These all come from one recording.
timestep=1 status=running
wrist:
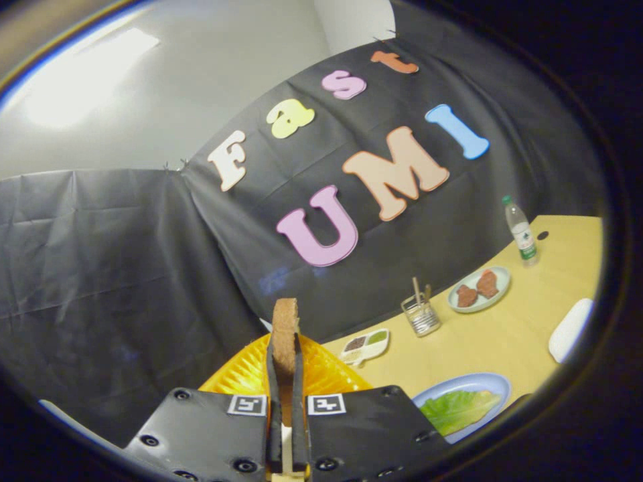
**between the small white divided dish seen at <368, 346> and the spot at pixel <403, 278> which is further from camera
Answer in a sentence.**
Comparing the spot at pixel <403, 278> and the small white divided dish seen at <368, 346>, the more distant object is the spot at pixel <403, 278>.

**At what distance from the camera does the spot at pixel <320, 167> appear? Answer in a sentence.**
The spot at pixel <320, 167> lies at roughly 90.6 centimeters from the camera.

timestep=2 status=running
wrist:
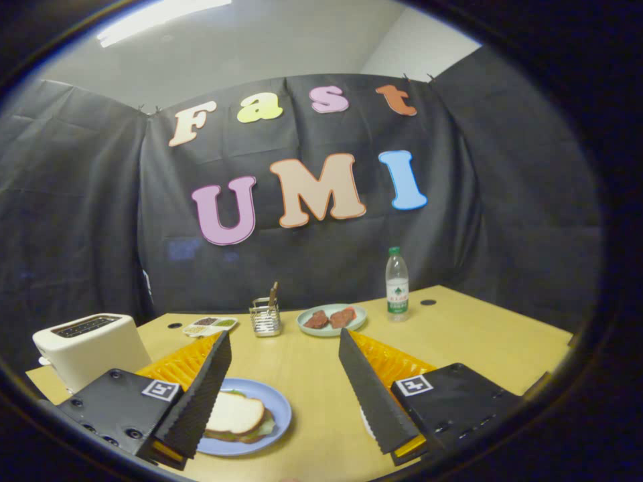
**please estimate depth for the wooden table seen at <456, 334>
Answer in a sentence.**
The wooden table seen at <456, 334> appears at a camera distance of 40.3 centimeters.

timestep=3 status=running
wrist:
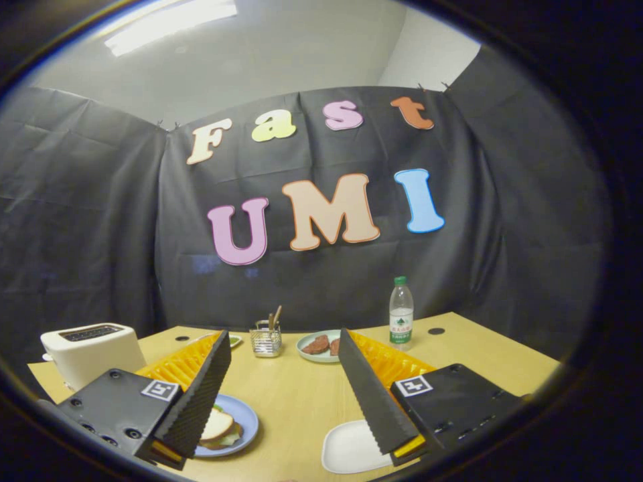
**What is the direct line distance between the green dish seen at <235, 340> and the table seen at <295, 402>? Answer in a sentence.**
A string stretched from the green dish seen at <235, 340> to the table seen at <295, 402> would measure 42.2 centimeters.

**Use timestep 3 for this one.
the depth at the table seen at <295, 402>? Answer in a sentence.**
The estimated depth of the table seen at <295, 402> from the camera is 31.0 centimeters.

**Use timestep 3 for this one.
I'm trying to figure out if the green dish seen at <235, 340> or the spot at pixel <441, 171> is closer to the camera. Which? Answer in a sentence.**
In the comparison between the green dish seen at <235, 340> and the spot at pixel <441, 171>, the closer to the camera is the green dish seen at <235, 340>.

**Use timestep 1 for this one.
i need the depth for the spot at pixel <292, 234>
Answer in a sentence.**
The distance between the camera and the spot at pixel <292, 234> comes out to 95.7 centimeters.

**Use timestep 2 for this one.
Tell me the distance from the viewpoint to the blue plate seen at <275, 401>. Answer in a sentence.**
Along the camera's viewing axis, the blue plate seen at <275, 401> is 25.2 centimeters out.

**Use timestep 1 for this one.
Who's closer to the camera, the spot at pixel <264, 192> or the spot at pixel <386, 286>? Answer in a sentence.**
For the spot at pixel <264, 192> versus the spot at pixel <386, 286>, closer to the camera is the spot at pixel <386, 286>.

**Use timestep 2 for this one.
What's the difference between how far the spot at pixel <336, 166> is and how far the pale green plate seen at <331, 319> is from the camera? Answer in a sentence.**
Depth-wise, the spot at pixel <336, 166> exceeds the pale green plate seen at <331, 319> by 31.3 centimeters.

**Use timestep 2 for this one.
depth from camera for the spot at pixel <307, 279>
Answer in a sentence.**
The spot at pixel <307, 279> appears at a camera distance of 88.3 centimeters.

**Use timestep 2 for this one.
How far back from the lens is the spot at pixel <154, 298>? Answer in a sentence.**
Seen from the camera, the spot at pixel <154, 298> lies at a depth of 81.9 centimeters.

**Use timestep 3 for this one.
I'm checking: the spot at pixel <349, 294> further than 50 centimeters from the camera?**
Yes.

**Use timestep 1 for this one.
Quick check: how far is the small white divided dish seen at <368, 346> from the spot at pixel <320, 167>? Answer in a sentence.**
distance from the small white divided dish seen at <368, 346> to the spot at pixel <320, 167> is roughly 81.3 centimeters

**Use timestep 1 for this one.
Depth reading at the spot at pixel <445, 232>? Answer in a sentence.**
From where the picture was taken, the spot at pixel <445, 232> is about 77.2 centimeters away.

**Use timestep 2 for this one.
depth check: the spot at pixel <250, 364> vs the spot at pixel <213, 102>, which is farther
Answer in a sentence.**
Measured from the camera, the farther of the spot at pixel <250, 364> and the spot at pixel <213, 102> is the spot at pixel <213, 102>.

